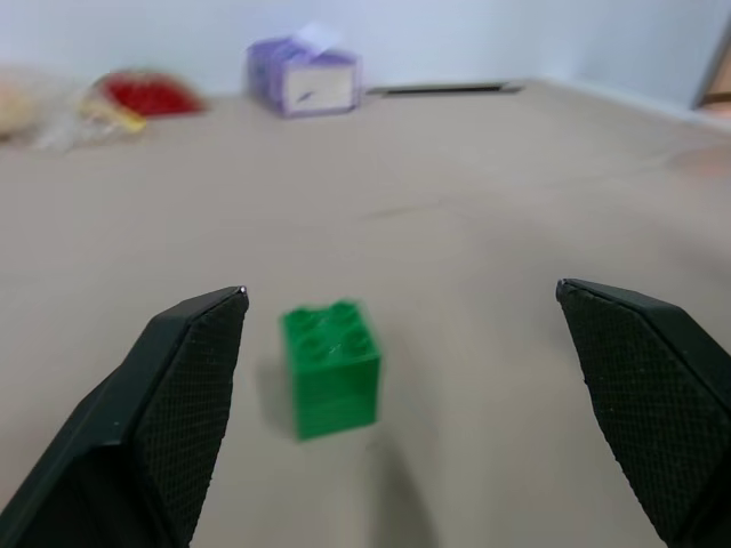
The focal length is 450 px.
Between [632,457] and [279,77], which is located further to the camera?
[279,77]

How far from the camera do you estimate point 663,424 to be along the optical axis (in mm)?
68

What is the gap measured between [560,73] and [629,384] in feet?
2.90

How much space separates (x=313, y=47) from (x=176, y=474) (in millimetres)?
564

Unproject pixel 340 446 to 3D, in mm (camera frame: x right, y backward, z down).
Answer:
(-9, -167, 64)

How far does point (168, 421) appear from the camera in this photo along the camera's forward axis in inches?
2.49

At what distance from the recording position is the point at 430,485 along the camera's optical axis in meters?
0.15

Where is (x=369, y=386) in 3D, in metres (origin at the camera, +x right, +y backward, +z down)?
(0.001, -0.162, 0.040)

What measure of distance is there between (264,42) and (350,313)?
53.5 centimetres

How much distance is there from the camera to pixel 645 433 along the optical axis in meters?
0.07

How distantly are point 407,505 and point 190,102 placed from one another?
51.1cm

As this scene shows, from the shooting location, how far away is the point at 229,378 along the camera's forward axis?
0.292 feet

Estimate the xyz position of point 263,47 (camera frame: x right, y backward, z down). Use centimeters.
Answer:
(-12.9, -56.2, -28.6)

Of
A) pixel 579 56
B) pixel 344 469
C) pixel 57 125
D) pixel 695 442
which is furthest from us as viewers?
pixel 579 56

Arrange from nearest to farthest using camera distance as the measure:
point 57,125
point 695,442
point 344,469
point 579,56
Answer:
point 695,442, point 344,469, point 57,125, point 579,56

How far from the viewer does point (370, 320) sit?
8.76 inches

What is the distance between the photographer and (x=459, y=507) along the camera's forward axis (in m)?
0.15

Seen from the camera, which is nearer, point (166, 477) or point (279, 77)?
point (166, 477)

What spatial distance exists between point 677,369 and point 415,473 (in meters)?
0.11

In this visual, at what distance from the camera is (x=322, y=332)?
0.16m

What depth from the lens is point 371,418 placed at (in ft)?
0.57

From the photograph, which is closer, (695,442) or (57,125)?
(695,442)

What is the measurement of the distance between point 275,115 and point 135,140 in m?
0.17
